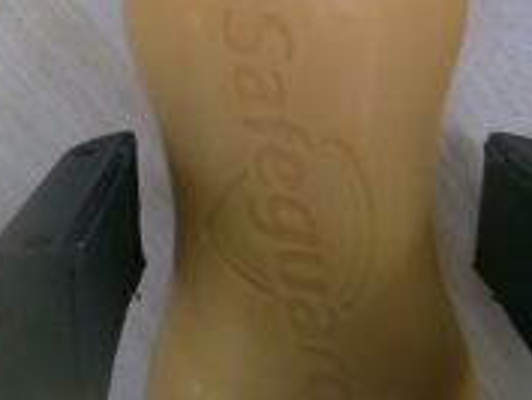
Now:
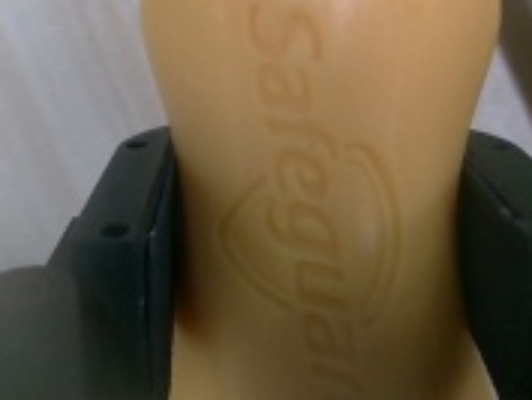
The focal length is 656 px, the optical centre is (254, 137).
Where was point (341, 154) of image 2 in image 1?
moved
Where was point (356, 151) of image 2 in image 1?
moved
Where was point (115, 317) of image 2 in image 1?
on the gripper
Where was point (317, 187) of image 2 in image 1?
moved
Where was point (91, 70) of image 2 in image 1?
hidden
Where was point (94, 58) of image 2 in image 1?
hidden
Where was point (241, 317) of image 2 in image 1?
moved
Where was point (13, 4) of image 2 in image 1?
hidden
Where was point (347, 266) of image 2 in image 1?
moved
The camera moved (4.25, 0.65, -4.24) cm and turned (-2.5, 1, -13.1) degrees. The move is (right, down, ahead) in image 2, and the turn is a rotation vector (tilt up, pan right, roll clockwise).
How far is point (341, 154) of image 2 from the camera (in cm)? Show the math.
Match in image 1: it moved, so can't triangulate
Depth by eye ≈ 6.8 cm
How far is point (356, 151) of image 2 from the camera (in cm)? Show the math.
Match in image 1: it moved, so can't triangulate
Depth by eye ≈ 6.8 cm
